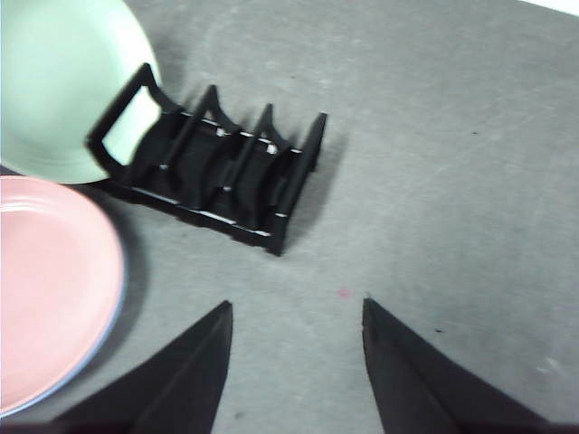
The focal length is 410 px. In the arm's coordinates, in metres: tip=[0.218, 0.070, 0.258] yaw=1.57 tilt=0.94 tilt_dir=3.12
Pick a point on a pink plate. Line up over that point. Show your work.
Pink plate: at (61, 271)
Where the gripper would land: (286, 416)
Offset right in the image: about -0.199 m
Offset up in the image: about 0.109 m
Image right, in the arm's axes = (cos(yaw), sin(yaw)) = (cos(1.57), sin(1.57)) = (0.001, 1.000)
Image up, in the arm's axes = (-sin(yaw), cos(yaw)) = (-1.000, 0.001)
Move = offset right * image right + offset up * image up = -0.199 * (0.001, 1.000) + 0.109 * (-1.000, 0.001) = (-0.109, -0.199) m
Goal = tip + move = (0.218, 0.070) + (-0.109, -0.199) = (0.109, -0.129) m
Length of the move = sqrt((-0.109)^2 + (-0.199)^2) = 0.227 m
Lined up already (within 0.02 m)? 0.227 >= 0.02, so no
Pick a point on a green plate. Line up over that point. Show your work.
Green plate: at (71, 51)
Where the gripper would land: (286, 416)
Offset right in the image: about -0.211 m
Offset up in the image: about 0.296 m
Image right, in the arm's axes = (cos(yaw), sin(yaw)) = (cos(1.57), sin(1.57)) = (0.001, 1.000)
Image up, in the arm's axes = (-sin(yaw), cos(yaw)) = (-1.000, 0.001)
Move = offset right * image right + offset up * image up = -0.211 * (0.001, 1.000) + 0.296 * (-1.000, 0.001) = (-0.296, -0.211) m
Goal = tip + move = (0.218, 0.070) + (-0.296, -0.211) = (-0.078, -0.141) m
Length of the move = sqrt((-0.296)^2 + (-0.211)^2) = 0.364 m
Lined up already (within 0.02 m)? 0.364 >= 0.02, so no
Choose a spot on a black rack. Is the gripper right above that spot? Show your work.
Black rack: at (195, 166)
Where the gripper would land: (286, 416)
Offset right in the image: about -0.095 m
Offset up in the image: about 0.217 m
Image right, in the arm's axes = (cos(yaw), sin(yaw)) = (cos(1.57), sin(1.57)) = (0.001, 1.000)
Image up, in the arm's axes = (-sin(yaw), cos(yaw)) = (-1.000, 0.001)
Move = offset right * image right + offset up * image up = -0.095 * (0.001, 1.000) + 0.217 * (-1.000, 0.001) = (-0.217, -0.095) m
Goal = tip + move = (0.218, 0.070) + (-0.217, -0.095) = (0.001, -0.025) m
Length of the move = sqrt((-0.217)^2 + (-0.095)^2) = 0.237 m
Lined up (within 0.02 m)? 0.237 >= 0.02, so no
